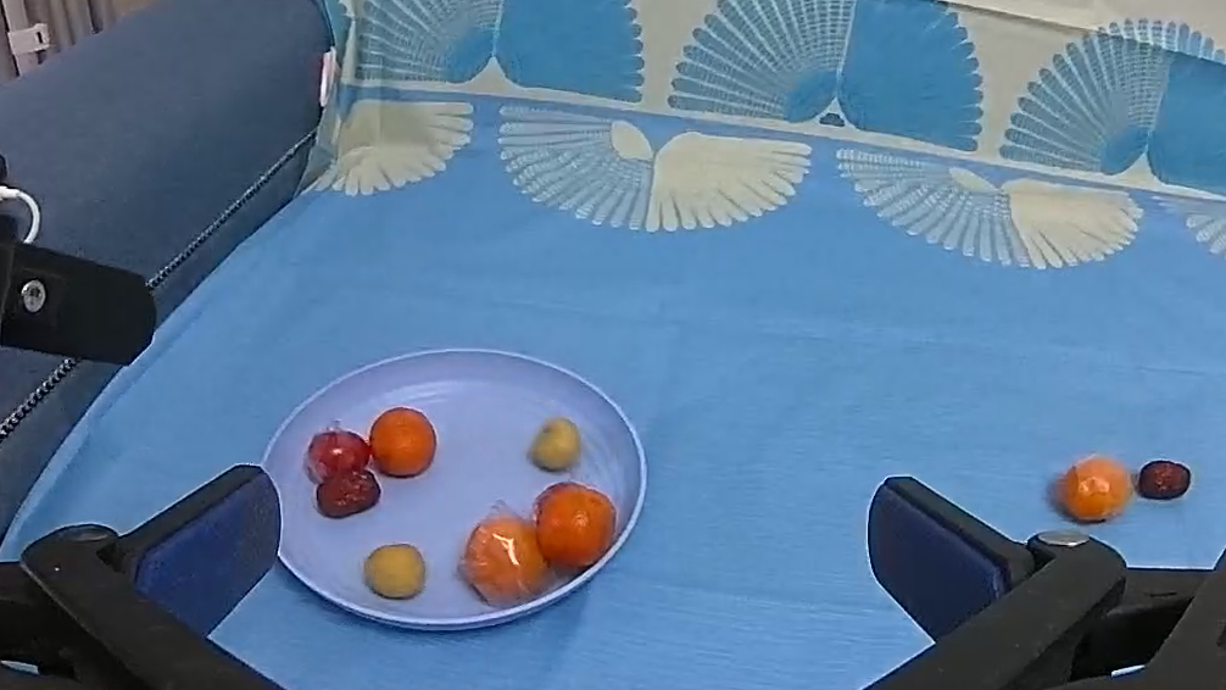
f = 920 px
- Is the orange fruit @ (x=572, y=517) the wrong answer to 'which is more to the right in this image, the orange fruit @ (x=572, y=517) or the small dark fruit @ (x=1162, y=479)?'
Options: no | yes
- yes
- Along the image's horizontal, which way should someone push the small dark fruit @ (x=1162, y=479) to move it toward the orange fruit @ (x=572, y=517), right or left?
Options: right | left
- left
